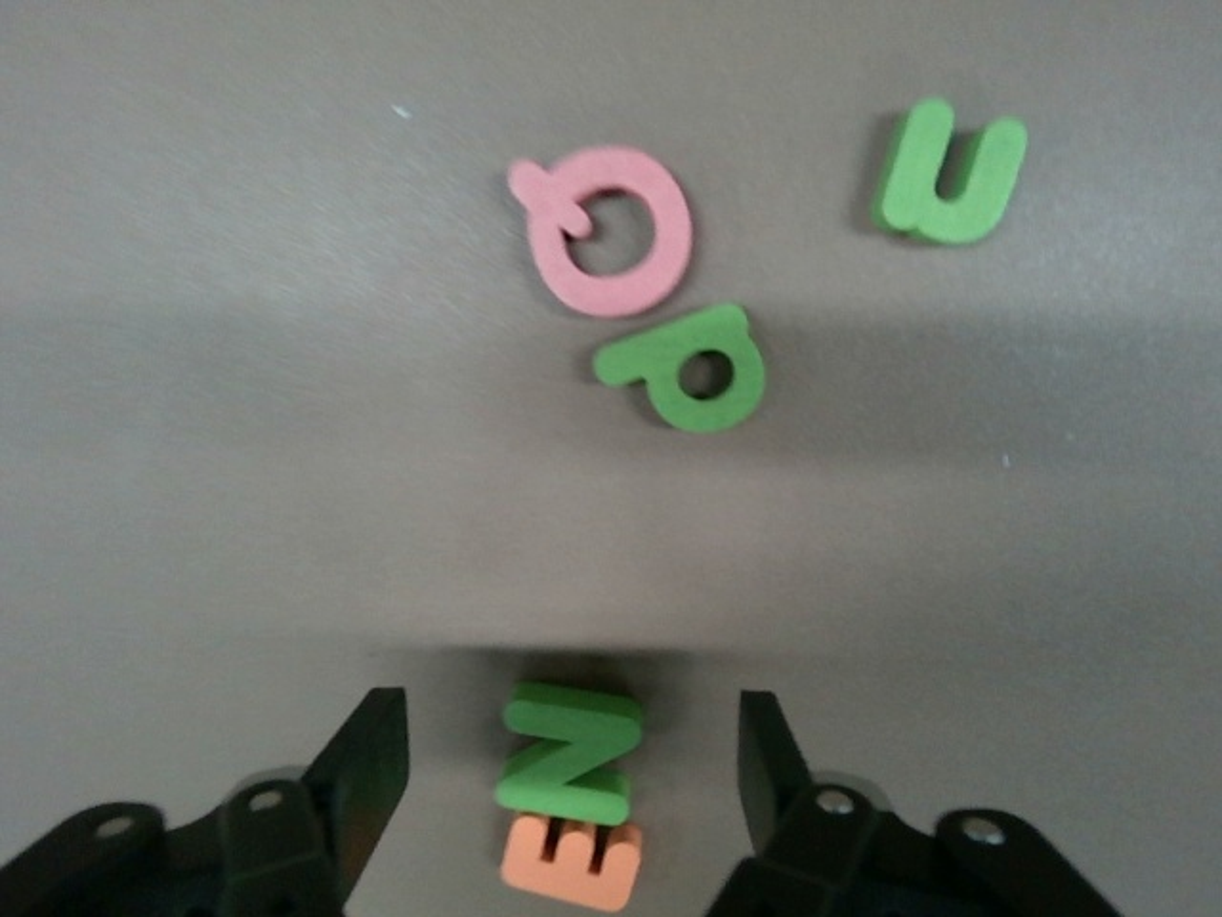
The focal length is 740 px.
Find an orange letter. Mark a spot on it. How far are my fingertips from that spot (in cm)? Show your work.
Where the fingertips would meet: pixel (570, 746), depth ≈ 16.4 cm
Orange letter: pixel (566, 870), depth ≈ 17.8 cm
Forward = object depth − fingertip depth = 17.8 − 16.4 = 1.4 cm
Right of the fingertips ≈ -0.2 cm
Down from the fingertips ≈ 3.5 cm
Distance = √(forward² + right² + down²) = √(1.4² + (-0.2)² + 3.5²) = 3.8 cm
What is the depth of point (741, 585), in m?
0.168
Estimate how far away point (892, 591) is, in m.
0.167
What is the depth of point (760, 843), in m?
0.127
